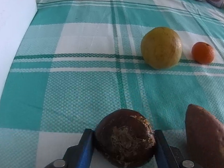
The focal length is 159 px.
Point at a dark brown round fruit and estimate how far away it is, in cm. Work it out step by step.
Pixel: (125, 138)
Endpoints: (104, 117), (149, 161)
Size in the image = √((149 − 104)² + (161 − 117)²) = 63 px
Actual size ≈ 4.4 cm
Depth = focal length × actual size / size in the image = 159 × 4.4 / 63 = 11.1 cm
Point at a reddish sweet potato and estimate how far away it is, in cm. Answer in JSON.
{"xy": [209, 138], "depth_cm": 10.7}
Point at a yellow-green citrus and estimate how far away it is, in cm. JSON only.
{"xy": [161, 47], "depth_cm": 15.8}
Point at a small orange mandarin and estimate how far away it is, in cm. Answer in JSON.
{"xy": [203, 52], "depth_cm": 19.3}
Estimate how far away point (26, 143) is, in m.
0.116
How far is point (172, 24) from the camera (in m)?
0.263
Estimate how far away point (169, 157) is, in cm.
8.2
